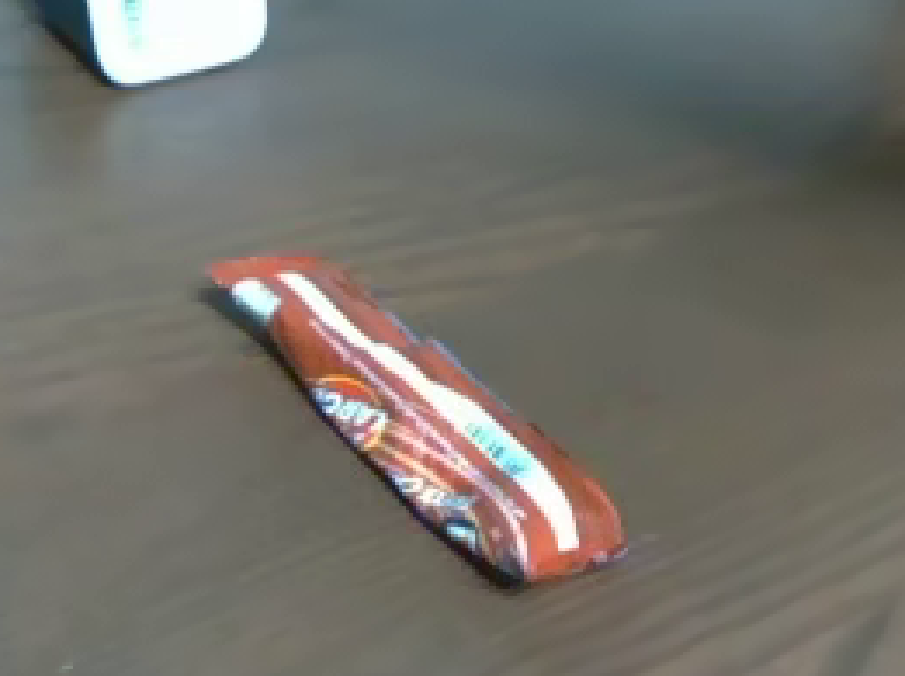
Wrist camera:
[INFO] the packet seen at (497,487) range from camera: 12.8 inches.
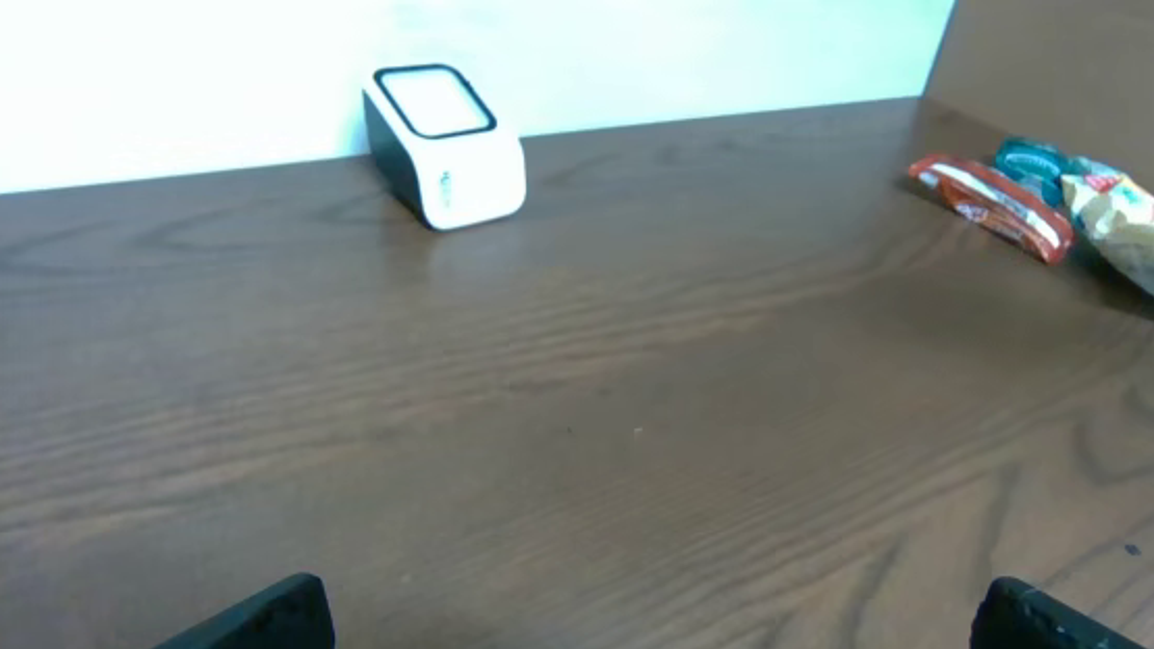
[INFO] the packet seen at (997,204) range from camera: 24.2 inches.
